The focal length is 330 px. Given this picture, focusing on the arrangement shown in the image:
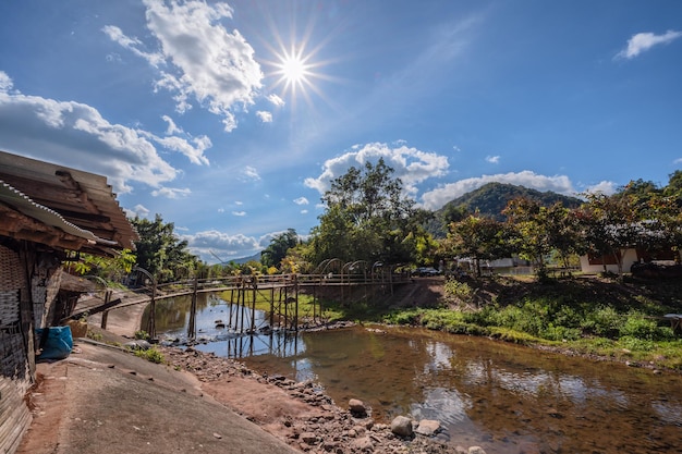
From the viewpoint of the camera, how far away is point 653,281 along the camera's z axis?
20.9 meters

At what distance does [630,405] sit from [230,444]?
40.4 ft

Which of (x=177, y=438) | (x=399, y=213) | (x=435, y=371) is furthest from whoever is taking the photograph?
(x=399, y=213)

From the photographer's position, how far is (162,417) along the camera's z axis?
19.0 ft

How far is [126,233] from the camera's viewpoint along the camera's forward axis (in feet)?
26.8

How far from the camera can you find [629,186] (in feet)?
76.5

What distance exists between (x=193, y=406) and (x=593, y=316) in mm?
20248

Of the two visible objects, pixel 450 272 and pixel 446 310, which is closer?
pixel 446 310

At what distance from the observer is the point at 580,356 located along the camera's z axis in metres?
16.0

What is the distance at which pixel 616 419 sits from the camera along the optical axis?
9766mm

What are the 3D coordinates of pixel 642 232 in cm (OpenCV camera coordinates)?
(1895, 34, 2108)

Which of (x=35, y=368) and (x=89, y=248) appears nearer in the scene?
(x=35, y=368)

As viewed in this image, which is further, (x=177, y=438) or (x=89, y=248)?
(x=89, y=248)

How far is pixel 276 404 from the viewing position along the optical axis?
387 inches

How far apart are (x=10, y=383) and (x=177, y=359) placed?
34.0ft

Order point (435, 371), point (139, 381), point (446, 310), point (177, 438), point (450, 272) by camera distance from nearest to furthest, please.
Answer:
point (177, 438) → point (139, 381) → point (435, 371) → point (446, 310) → point (450, 272)

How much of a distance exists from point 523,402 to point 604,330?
9.82 m

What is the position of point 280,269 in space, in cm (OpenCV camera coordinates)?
(-1022, 718, 5659)

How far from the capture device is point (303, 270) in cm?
4056

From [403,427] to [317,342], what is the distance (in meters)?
12.8

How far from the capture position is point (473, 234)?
28.6m

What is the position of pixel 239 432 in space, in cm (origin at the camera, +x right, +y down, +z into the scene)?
(-201, 406, 660)

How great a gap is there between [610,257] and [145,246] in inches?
1925
